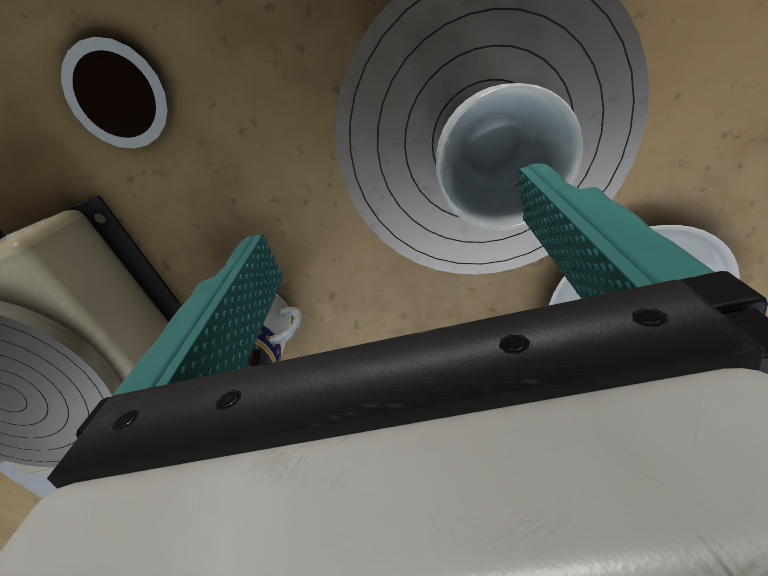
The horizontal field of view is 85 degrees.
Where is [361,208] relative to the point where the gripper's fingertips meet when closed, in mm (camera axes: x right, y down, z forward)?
(-21, -36, 148)

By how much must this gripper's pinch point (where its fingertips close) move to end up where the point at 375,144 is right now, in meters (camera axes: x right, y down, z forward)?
(-0.010, -0.078, 0.123)

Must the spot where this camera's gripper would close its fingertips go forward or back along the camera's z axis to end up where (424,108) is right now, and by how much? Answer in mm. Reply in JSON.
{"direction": "forward", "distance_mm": 110}

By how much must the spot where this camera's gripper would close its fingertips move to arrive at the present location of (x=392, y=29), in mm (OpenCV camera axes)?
(2, -139, 86)

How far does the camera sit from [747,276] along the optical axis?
0.477 meters

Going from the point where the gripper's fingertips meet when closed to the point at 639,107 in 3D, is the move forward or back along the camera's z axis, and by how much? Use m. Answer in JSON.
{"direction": "forward", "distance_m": 0.107}

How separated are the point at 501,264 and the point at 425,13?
19.2 centimetres

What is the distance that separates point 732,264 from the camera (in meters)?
0.444

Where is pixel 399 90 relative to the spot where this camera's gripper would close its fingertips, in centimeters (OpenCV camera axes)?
(0.7, -10.9, 10.4)

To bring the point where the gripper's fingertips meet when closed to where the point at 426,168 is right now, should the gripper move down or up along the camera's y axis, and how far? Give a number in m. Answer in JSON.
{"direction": "up", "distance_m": 0.063}

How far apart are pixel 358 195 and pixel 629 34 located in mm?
207

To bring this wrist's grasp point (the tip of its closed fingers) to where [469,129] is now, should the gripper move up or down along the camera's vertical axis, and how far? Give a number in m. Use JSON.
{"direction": "up", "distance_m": 0.084}

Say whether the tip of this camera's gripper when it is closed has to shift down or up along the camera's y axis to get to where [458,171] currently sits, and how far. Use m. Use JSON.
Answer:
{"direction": "up", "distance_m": 0.056}

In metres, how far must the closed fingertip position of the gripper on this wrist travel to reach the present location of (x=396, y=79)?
0.152

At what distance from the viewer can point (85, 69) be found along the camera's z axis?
36.8 centimetres

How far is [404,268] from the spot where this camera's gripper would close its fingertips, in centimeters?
29.6

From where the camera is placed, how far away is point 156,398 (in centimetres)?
8.1

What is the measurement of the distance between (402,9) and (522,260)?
20.4 cm

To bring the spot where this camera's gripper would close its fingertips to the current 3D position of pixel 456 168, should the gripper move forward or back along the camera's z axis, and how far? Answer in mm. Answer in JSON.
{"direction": "forward", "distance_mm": 115}

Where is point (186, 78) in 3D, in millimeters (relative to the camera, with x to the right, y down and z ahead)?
(-179, -190, 382)
